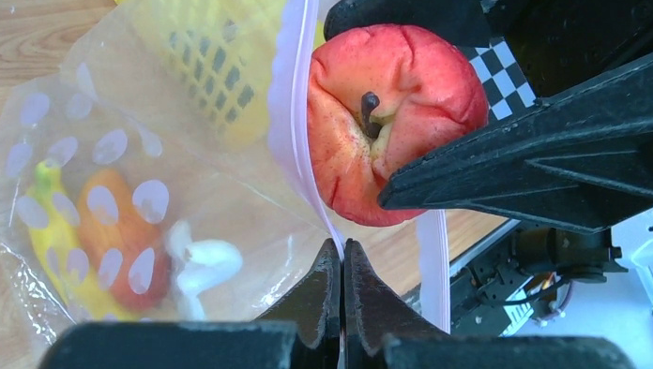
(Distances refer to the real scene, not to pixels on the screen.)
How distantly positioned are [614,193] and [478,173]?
0.051 m

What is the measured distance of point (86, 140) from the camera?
366mm

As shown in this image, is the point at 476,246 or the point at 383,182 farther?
the point at 476,246

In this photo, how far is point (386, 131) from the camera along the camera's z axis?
0.412 ft

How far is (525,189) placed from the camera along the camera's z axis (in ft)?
0.393

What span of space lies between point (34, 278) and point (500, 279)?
0.513 meters

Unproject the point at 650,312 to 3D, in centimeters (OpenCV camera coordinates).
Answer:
(57.6, 22.7, 67.5)

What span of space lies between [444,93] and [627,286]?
2.481ft

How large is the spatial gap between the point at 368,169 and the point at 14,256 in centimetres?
33.1

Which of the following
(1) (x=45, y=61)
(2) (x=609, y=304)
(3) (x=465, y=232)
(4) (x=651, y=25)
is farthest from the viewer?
(2) (x=609, y=304)

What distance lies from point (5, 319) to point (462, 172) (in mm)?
364

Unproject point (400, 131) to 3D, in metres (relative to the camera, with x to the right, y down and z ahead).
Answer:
(0.023, -0.016, 0.123)

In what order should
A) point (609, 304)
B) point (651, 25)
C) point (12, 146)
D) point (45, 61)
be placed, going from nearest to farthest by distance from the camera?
point (651, 25) < point (12, 146) < point (45, 61) < point (609, 304)

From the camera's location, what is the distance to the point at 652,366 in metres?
0.640

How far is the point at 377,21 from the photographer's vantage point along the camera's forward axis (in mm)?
134

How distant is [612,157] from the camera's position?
0.110 m

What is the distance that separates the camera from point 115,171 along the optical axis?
364 millimetres

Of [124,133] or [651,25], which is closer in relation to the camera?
[651,25]

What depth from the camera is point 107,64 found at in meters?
0.370

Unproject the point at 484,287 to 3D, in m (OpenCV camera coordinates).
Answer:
(0.208, 0.136, 0.516)

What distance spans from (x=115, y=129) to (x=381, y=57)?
0.326 m

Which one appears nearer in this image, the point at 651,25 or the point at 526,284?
the point at 651,25

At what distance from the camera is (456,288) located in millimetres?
501
